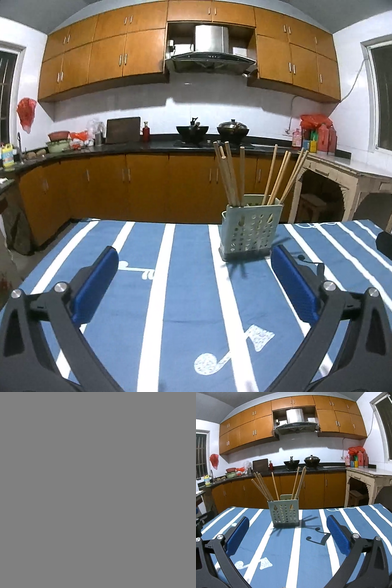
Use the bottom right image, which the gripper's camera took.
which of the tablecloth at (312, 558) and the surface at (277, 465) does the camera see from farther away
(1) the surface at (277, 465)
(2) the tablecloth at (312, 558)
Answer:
(1) the surface at (277, 465)
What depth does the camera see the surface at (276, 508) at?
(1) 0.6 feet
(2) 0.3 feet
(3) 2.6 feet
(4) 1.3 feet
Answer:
(4) 1.3 feet
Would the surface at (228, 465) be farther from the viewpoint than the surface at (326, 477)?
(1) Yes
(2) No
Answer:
(1) Yes
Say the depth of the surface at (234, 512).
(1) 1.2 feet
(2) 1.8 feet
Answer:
(2) 1.8 feet
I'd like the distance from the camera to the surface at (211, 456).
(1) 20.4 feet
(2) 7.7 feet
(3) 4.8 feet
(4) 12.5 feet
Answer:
(3) 4.8 feet
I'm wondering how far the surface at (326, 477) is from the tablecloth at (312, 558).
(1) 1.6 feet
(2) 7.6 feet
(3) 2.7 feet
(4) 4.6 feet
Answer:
(4) 4.6 feet
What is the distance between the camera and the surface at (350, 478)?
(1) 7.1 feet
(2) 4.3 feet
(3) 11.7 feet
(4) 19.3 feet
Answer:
(2) 4.3 feet
